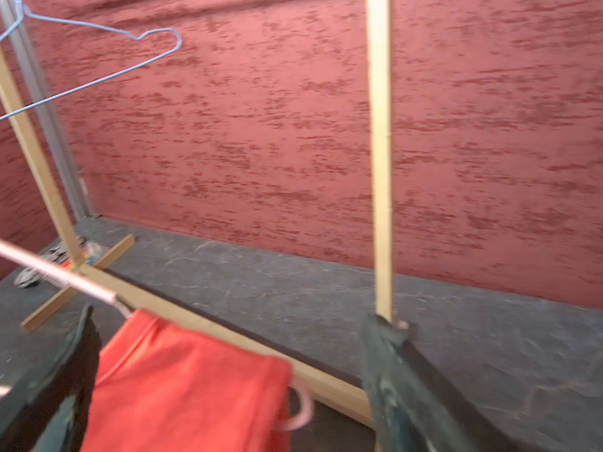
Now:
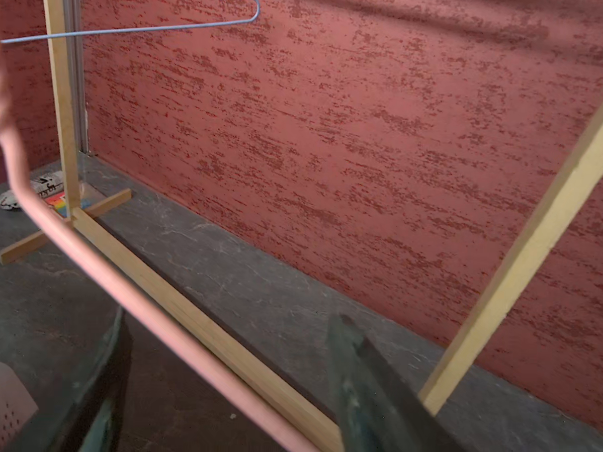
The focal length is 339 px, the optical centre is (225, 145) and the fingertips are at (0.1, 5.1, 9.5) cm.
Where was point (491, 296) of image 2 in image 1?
[374, 202]
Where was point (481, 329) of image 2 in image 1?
[380, 230]
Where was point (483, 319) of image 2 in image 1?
[377, 221]
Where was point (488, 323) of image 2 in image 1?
[381, 223]
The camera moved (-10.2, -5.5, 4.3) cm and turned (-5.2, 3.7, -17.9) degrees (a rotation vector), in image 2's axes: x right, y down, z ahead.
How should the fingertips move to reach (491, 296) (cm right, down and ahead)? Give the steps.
Same point in image 1: (374, 202)
Lens distortion: small
With the camera's turn undone = (374, 202) rotated by (5.2, -3.7, 17.9) degrees = (328, 208)
Parallax in x = 328 - 491 = -163 px
Pixels from centre = 328 - 225 = 103 px
Depth = (focal length * move right - pixels from centre * move ahead) / parallax = (339 * (-10.2) - 103 * 4.3) / (-163) = (-3457.8 - 442.9) / (-163) = -3900.7 / (-163) = 23.9 cm
Right of the camera: about 18.8 cm
Down from the camera: about 10.0 cm
From the fingertips = (right, down, depth) - fingertips = (18.8, 10.0, 23.9) - (0.1, 5.1, 9.5) = (18.7, 4.9, 14.4) cm
Would the fingertips close on that exact spot? no
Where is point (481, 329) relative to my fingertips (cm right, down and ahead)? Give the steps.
Same point in image 1: (380, 230)
Lens distortion: small
With the camera's turn undone = (380, 230) rotated by (5.2, -3.7, 17.9) degrees = (324, 235)
Parallax in x = 324 - 481 = -157 px
Pixels from centre = 324 - 225 = 99 px
Depth = (focal length * move right - pixels from centre * move ahead) / parallax = (339 * (-10.2) - 99 * 4.3) / (-157) = (-3457.8 - 425.7) / (-157) = -3883.5 / (-157) = 24.7 cm
Right of the camera: about 18.7 cm
Down from the camera: about 12.5 cm
From the fingertips = (right, down, depth) - fingertips = (18.7, 12.5, 24.7) - (0.1, 5.1, 9.5) = (18.6, 7.4, 15.2) cm
Would the fingertips close on that exact spot? no
